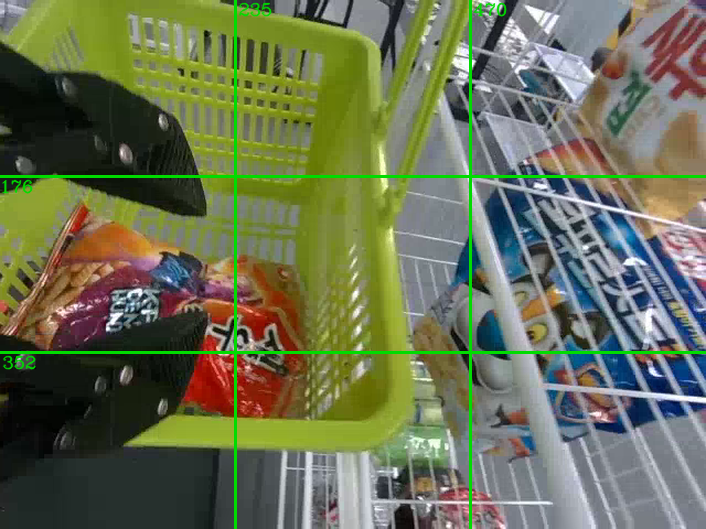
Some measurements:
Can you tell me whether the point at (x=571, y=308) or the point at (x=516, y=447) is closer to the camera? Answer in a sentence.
The point at (x=571, y=308) is closer to the camera.
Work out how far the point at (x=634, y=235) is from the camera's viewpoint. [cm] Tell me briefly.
36.9 centimetres, roughly.
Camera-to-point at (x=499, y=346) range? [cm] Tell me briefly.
Somewhere near 42.9 centimetres.
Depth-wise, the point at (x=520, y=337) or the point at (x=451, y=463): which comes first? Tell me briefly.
The point at (x=520, y=337), I think.
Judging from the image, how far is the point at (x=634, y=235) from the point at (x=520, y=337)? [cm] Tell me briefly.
roughly 21.9 centimetres
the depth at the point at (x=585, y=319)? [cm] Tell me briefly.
Close to 37.5 centimetres.
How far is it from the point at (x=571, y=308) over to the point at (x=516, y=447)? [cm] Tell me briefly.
About 17.2 centimetres.
